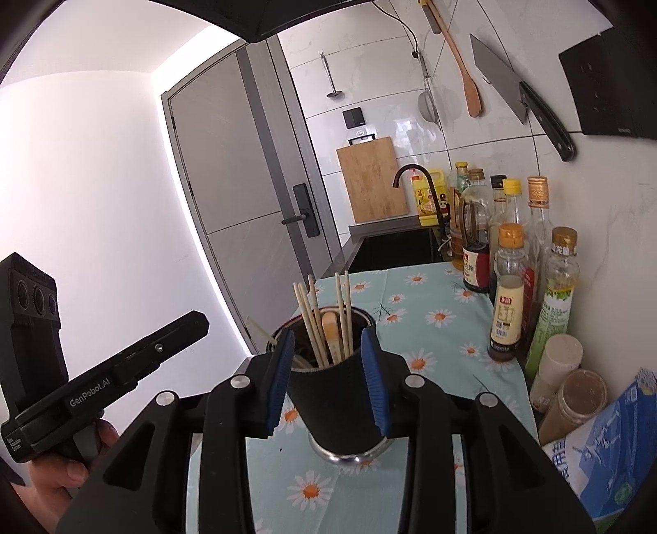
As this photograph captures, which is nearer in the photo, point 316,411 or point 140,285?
point 316,411

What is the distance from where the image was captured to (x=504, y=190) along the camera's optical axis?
29.0 cm

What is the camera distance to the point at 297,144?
111.2 centimetres

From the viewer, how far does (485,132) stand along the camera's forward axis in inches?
16.15

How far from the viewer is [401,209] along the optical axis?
3.516ft

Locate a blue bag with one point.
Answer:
(607, 443)

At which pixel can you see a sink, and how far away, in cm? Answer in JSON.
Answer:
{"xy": [393, 246], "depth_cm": 107.3}

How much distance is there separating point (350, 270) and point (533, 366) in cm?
63.4

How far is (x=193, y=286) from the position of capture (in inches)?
58.69

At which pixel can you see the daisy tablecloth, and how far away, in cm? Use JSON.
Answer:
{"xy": [431, 328], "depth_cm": 42.3}

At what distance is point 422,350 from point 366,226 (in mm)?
843

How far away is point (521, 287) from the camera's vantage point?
24.9 centimetres

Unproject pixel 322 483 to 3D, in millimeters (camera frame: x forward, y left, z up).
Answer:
(215, 4, -241)

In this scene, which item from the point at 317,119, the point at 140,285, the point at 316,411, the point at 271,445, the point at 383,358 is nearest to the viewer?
the point at 383,358

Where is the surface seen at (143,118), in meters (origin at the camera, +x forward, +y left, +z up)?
(1.080, 1.180, 1.007)

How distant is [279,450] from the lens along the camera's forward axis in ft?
0.89

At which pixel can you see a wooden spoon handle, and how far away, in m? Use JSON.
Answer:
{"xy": [331, 336], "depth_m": 0.258}

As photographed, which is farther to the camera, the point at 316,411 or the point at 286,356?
the point at 316,411

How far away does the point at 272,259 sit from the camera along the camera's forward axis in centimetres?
144.1

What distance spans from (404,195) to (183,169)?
52.65 inches

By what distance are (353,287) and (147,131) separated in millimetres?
1612
